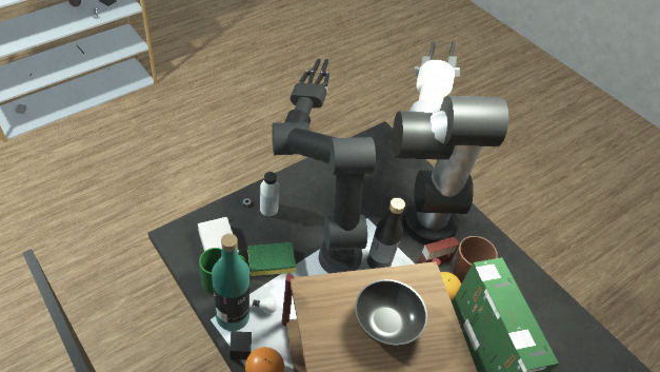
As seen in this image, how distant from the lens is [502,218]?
108.24 inches

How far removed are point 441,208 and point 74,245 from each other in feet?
5.585

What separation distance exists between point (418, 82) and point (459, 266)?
436mm

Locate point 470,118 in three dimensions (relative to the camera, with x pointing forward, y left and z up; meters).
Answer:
(1.184, -0.276, 0.133)

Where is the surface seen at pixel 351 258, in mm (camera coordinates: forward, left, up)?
(1388, -49, -173)

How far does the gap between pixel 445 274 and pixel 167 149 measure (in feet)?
6.027

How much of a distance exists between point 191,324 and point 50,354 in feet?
1.739

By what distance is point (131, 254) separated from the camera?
7.889 feet

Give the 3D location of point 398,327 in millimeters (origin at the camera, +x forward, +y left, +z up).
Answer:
(1107, -128, -265)

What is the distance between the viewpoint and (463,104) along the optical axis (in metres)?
1.192

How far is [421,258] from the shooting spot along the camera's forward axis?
142.8cm

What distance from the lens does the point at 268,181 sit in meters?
1.393

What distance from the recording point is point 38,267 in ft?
3.905

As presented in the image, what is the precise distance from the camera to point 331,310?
3.667ft

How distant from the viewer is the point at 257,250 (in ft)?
4.534

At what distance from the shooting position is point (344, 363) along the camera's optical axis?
1.053m
